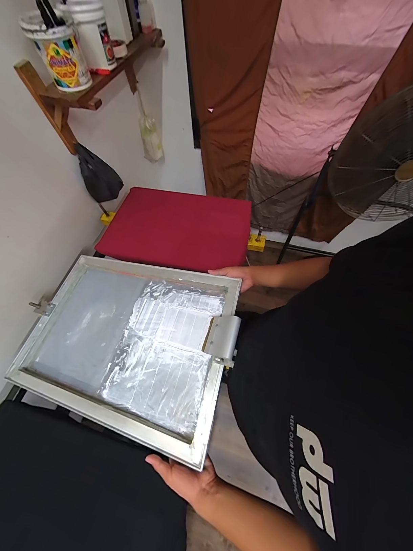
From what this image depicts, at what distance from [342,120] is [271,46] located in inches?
18.78

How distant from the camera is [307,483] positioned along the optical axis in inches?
7.91

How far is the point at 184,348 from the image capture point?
1.844 ft

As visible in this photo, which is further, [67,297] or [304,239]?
[304,239]

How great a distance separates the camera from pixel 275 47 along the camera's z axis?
28.79 inches

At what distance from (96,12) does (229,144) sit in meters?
0.764

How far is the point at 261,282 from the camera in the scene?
0.584m

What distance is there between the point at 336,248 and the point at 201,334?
1.685m

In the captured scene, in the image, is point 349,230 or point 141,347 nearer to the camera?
point 141,347

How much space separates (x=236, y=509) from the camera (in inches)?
14.32

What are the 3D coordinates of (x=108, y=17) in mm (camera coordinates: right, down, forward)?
(-347, -910, 680)

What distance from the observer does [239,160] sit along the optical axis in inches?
47.33

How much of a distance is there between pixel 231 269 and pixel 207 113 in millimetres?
960

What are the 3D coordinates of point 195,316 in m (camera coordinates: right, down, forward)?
(-0.035, 0.127, 0.600)

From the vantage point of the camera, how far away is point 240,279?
1.996 ft

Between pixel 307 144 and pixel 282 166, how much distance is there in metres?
0.151

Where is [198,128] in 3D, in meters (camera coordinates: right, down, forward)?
(-0.045, -0.857, 1.129)

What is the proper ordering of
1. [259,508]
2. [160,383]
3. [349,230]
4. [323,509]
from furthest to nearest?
1. [349,230]
2. [160,383]
3. [259,508]
4. [323,509]

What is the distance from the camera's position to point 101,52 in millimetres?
600

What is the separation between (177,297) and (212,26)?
1.012 m

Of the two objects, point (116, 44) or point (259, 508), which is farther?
point (116, 44)

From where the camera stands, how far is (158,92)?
1.017 m

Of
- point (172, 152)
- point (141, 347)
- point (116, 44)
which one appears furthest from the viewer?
point (172, 152)
